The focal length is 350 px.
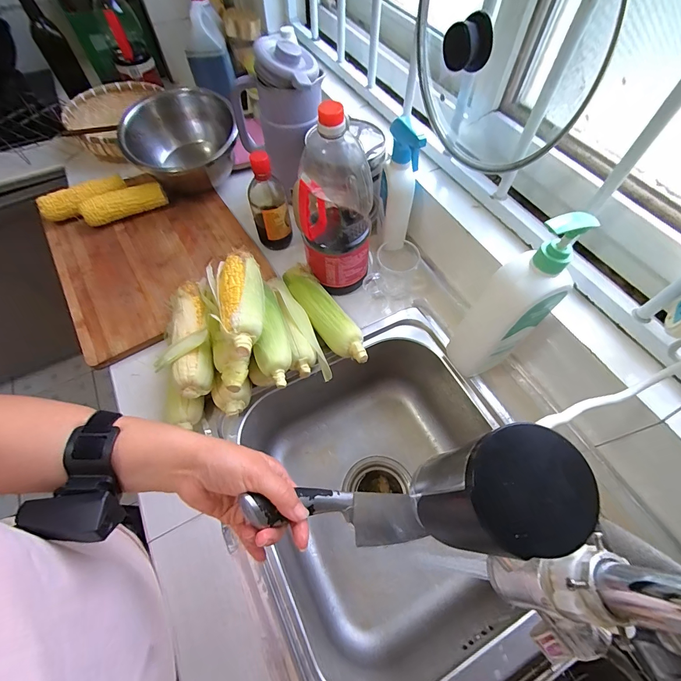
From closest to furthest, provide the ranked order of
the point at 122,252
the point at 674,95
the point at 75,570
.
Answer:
the point at 75,570, the point at 674,95, the point at 122,252

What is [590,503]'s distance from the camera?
174mm

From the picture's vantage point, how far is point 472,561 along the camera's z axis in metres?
0.57

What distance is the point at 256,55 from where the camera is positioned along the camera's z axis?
0.56 m

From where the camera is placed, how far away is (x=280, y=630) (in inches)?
15.80

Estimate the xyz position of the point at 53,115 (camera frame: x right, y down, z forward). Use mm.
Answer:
(-708, -556, 854)

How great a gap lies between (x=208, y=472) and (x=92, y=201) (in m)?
0.66

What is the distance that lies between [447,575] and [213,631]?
364mm

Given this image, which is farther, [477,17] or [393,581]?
[393,581]

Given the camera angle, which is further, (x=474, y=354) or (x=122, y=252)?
(x=122, y=252)

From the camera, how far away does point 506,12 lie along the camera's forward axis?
45.8 cm

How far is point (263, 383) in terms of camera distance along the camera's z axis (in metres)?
0.53

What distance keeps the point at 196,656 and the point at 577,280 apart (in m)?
0.66

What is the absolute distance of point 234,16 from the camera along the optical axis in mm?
772

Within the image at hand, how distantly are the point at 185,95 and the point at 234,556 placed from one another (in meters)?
0.87

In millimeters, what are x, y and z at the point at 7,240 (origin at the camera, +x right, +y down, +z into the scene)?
(-896, -270, 930)

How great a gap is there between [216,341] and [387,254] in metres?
0.37

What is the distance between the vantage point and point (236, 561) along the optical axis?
439mm

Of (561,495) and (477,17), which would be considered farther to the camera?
(477,17)

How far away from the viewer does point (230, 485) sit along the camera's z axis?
0.29 m

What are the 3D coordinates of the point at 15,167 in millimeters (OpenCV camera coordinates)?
(-763, -405, 811)

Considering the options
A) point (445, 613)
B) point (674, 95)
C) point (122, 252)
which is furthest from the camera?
point (122, 252)

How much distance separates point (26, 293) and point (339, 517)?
113.9cm
